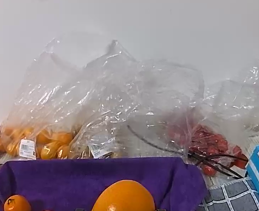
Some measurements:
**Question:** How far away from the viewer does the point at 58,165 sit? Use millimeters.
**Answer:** Looks like 355 millimeters.

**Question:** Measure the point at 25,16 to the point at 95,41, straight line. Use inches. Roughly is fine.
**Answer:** The distance is about 6 inches.

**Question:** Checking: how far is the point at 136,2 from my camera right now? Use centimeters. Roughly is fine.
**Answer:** It's 40 centimeters away.

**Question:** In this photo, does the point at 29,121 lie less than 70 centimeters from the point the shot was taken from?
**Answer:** Yes.

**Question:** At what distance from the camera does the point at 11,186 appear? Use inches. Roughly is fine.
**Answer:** Maybe 13 inches.

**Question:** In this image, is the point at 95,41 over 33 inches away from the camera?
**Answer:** No.

